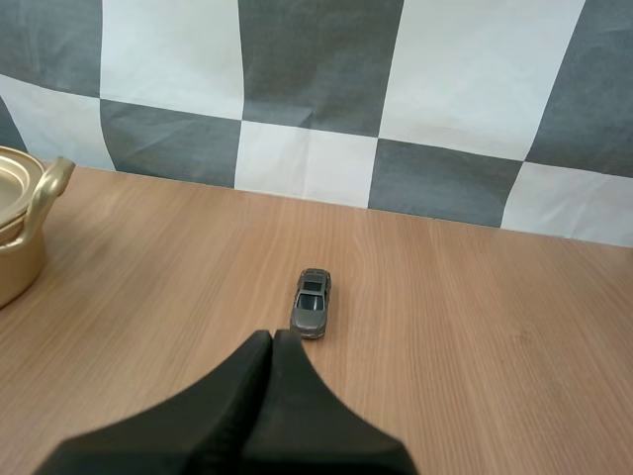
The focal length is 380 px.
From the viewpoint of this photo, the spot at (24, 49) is 16.3 in away.
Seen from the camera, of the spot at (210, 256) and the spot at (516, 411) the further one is the spot at (210, 256).
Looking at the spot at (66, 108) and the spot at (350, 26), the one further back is the spot at (66, 108).
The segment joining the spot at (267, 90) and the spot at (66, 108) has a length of 9.2 in.
